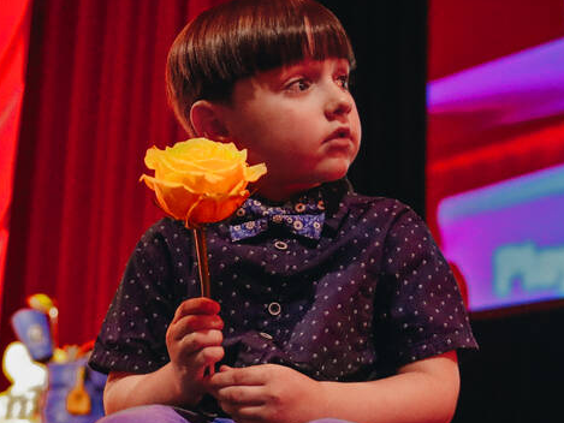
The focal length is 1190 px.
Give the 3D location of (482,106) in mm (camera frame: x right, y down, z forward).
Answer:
(484, -254, 2865)

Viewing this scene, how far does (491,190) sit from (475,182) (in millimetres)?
64

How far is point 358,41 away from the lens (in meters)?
3.18

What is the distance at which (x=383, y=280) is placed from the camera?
4.08ft

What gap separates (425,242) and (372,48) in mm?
1944

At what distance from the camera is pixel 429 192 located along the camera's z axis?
293cm

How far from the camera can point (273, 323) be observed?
3.98 feet

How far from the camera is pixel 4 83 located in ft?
13.7

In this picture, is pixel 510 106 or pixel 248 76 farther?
pixel 510 106

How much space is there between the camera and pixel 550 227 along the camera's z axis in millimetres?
2591

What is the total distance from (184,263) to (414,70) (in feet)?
6.34

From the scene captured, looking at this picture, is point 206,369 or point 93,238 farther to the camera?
point 93,238

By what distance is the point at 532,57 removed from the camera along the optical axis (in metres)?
2.77

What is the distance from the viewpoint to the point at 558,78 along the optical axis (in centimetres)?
268

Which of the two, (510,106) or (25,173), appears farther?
(25,173)

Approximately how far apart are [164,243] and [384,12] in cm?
202

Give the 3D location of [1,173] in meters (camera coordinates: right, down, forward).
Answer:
(-0.92, -0.12, 4.08)

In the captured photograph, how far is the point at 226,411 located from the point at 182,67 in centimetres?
44

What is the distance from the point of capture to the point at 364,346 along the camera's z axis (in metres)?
1.19

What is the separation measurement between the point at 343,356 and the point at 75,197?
279 centimetres

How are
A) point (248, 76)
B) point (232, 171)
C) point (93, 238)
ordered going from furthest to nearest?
point (93, 238), point (248, 76), point (232, 171)

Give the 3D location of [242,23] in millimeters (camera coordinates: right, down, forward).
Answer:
(-40, -198, 1287)

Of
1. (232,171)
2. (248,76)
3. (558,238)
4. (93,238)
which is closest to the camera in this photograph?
(232,171)
